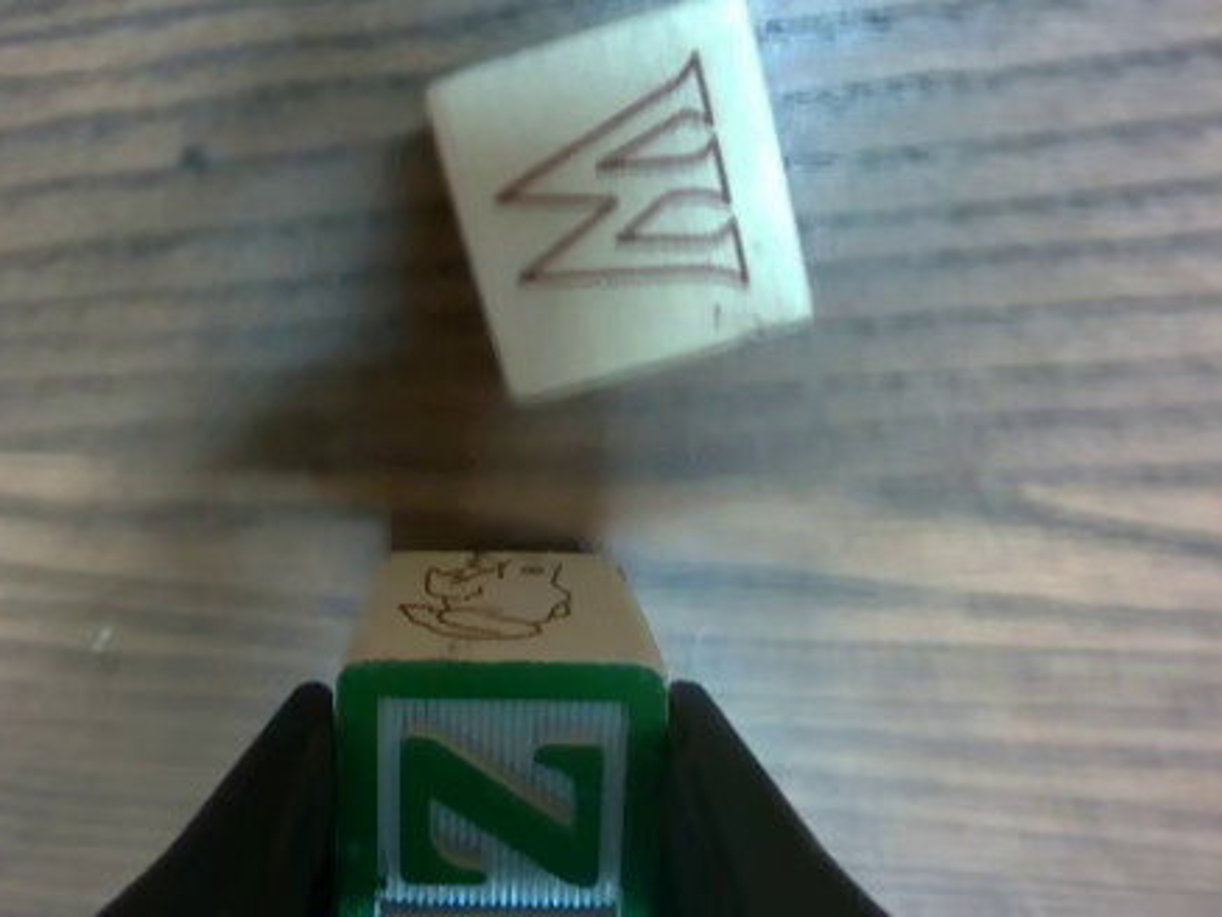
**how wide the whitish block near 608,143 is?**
2.9 centimeters

